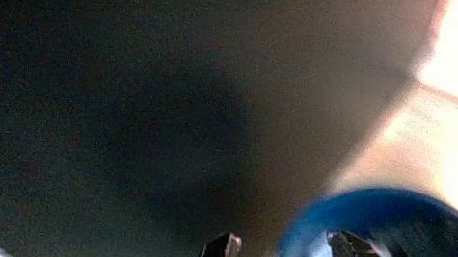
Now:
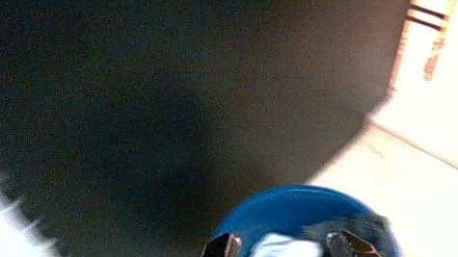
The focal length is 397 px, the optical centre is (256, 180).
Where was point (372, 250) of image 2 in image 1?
on the gripper
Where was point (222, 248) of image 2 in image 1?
on the gripper
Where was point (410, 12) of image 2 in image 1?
out of view
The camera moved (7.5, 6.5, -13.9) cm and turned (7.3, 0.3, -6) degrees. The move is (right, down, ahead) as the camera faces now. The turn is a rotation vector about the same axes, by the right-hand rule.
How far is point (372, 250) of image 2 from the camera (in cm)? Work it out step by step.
Match in image 1: it moves with the camera, so can't triangulate
Depth: about 9.6 cm
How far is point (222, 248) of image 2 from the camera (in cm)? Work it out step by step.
Match in image 1: it moves with the camera, so can't triangulate
Depth: about 9.8 cm
